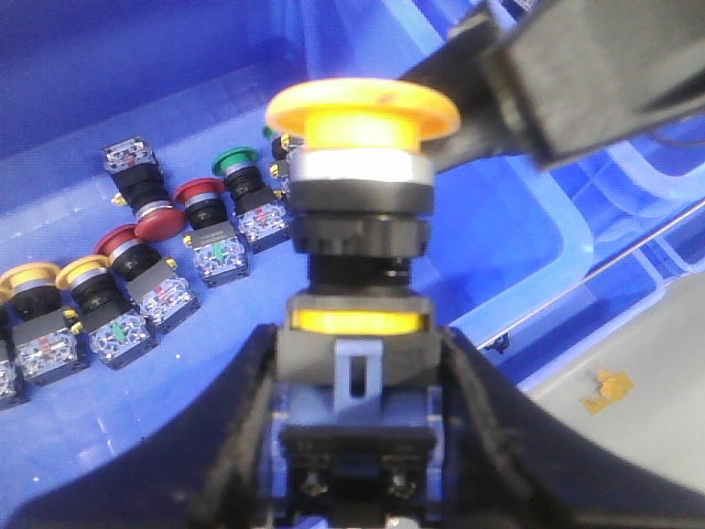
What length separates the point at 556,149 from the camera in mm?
88

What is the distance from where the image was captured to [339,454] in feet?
0.274

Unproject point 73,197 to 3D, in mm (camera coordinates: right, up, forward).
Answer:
(-220, 33, 427)

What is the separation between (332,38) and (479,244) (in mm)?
192

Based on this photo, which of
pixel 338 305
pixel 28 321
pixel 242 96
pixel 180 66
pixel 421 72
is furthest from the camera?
pixel 242 96

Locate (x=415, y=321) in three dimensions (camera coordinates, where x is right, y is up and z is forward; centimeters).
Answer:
(1.0, -1.3, 9.0)

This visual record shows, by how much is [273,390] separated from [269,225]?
0.324 meters

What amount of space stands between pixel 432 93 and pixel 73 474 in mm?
376

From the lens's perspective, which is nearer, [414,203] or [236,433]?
[236,433]

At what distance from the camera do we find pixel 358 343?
0.277 ft

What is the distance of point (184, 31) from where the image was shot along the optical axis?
42.0 cm

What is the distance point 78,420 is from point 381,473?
35.1 cm

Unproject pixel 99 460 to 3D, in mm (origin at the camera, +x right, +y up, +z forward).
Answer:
(-168, -145, 360)

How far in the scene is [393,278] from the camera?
0.091m

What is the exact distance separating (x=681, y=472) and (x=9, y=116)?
133.5cm

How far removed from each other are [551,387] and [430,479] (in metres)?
1.245

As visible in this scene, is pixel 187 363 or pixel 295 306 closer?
pixel 295 306

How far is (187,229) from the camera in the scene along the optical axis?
0.424 meters

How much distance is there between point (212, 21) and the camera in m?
0.427

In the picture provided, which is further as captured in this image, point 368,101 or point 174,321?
point 174,321

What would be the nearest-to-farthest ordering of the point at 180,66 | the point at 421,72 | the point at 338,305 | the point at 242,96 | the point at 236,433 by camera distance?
the point at 236,433 < the point at 338,305 < the point at 421,72 < the point at 180,66 < the point at 242,96

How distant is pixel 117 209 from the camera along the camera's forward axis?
1.402ft

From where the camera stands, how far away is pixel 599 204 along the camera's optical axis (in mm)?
326
